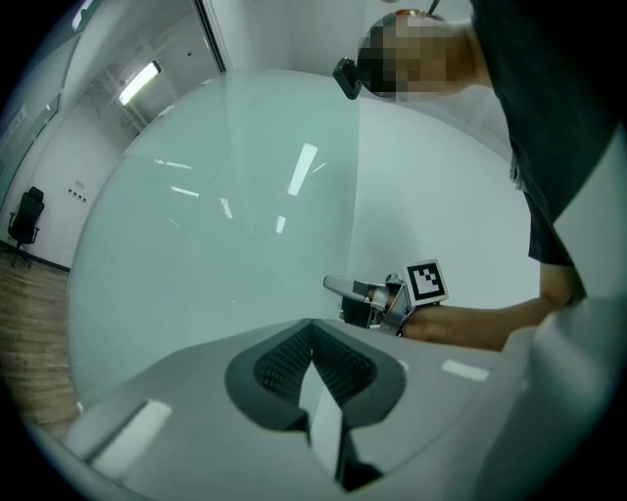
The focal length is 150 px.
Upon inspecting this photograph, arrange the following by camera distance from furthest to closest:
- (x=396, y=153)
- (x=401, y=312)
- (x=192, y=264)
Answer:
1. (x=396, y=153)
2. (x=192, y=264)
3. (x=401, y=312)

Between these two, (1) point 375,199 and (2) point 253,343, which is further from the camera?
(1) point 375,199

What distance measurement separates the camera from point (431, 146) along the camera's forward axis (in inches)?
21.04

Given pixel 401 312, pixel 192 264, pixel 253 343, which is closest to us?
pixel 253 343

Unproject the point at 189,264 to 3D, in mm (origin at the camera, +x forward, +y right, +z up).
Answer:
(402, -402, -53)

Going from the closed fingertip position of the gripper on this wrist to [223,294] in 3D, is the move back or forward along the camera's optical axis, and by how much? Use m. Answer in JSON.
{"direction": "forward", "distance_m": 0.295}

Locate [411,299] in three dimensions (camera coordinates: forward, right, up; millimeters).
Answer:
(171, 134, -69)

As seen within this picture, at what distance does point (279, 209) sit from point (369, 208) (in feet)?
0.990

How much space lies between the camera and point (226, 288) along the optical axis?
409 mm

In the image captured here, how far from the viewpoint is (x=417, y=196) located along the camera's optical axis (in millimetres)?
471

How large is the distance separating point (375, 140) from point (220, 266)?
805 mm

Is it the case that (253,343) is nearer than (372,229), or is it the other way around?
(253,343)

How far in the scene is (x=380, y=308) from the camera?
8.33 inches

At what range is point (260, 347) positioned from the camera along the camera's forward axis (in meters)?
0.067

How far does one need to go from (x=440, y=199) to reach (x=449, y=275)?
30.1 cm

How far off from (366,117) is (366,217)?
2.008 ft

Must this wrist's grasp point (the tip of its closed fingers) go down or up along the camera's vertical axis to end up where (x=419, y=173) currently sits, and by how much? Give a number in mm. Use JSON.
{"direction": "up", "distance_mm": 365}

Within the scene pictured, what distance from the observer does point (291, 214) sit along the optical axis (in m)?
0.471

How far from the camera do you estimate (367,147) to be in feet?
1.781

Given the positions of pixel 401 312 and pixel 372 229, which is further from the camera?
pixel 372 229

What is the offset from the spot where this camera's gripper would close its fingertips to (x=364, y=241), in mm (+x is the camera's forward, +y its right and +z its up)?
(343, 158, 77)

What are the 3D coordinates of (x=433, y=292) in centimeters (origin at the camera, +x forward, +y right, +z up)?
(16.7, 16.7, -6.1)

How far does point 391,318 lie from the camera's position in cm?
19.0

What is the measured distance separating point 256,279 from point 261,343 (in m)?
0.379

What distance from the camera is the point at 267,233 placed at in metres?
0.453

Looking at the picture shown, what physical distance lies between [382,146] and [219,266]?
0.797m

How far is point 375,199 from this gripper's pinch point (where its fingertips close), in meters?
0.479
